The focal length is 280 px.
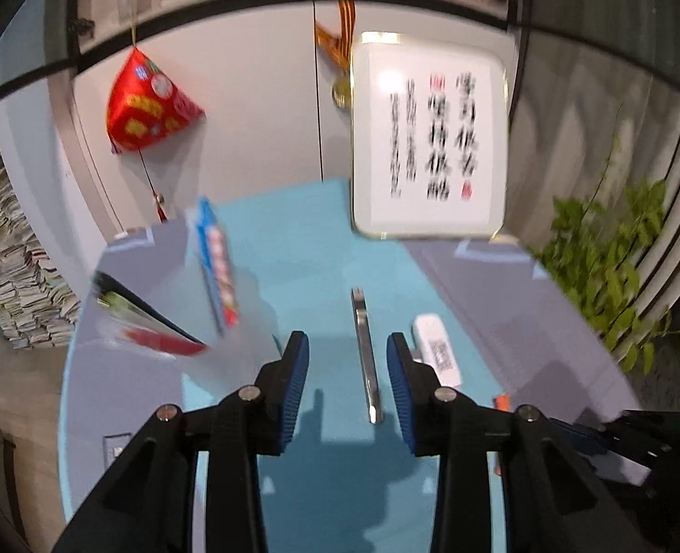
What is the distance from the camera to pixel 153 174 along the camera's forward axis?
0.49 m

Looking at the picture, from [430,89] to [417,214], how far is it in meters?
0.15

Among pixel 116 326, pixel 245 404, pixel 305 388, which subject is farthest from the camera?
pixel 305 388

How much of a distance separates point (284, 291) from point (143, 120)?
362 mm

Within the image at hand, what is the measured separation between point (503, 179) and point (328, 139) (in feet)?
1.30

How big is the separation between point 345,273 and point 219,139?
42.5 centimetres

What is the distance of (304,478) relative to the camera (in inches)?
6.23

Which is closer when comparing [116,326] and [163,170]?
[116,326]

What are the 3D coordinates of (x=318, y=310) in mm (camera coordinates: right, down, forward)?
(-20, 32, 259)

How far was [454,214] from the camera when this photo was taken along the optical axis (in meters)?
0.31

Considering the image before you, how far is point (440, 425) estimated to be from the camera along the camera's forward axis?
0.07 meters

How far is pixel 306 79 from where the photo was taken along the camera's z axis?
17.74 inches

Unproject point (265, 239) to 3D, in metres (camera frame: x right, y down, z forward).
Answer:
(-0.090, -0.044, 0.331)

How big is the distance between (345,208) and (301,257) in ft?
0.35

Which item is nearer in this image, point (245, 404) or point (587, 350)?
point (245, 404)

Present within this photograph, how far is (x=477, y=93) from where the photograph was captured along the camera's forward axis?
25.2 cm

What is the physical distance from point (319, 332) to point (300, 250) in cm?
10.9

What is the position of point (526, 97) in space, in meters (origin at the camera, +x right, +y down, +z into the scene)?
(0.543, -0.524, 0.564)

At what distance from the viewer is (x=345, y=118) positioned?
535 millimetres

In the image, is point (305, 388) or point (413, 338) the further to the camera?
point (413, 338)

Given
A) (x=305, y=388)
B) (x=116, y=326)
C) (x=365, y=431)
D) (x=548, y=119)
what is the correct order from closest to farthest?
(x=116, y=326) < (x=365, y=431) < (x=305, y=388) < (x=548, y=119)

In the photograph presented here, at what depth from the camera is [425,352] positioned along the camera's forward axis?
0.21 metres

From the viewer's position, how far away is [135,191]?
0.49 meters
